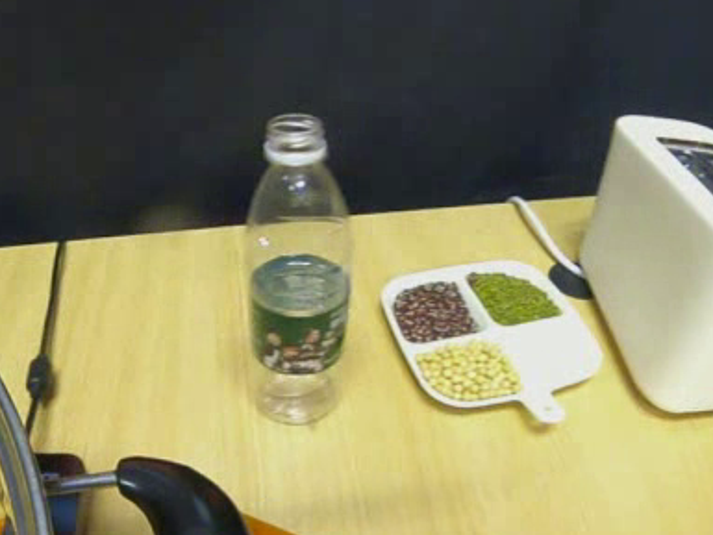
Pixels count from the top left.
please estimate depth for point <317, 167>
Use centimeters. Tell me briefly. Answer: 31.4 cm from the camera.
What depth does the camera see point <399, 87> at? Use centimeters. Tell me briefly. Answer: 66.6 cm from the camera.
depth of point <484, 374>
Use centimeters. Tell me briefly. Answer: Estimated at 42.9 cm.
Please report the distance between the lens and point <199, 237>. Use centimeters. Tell me briefly. Answer: 61.4 cm, roughly.
From the camera's point of view, is point <252, 441> or point <23, 17> farther away? Tell me briefly. Answer: Point <23, 17>, by depth.
So how far is point <399, 87> from point <317, 167>? Use centimeters. Tell me briefly. Answer: Approximately 39.9 cm.
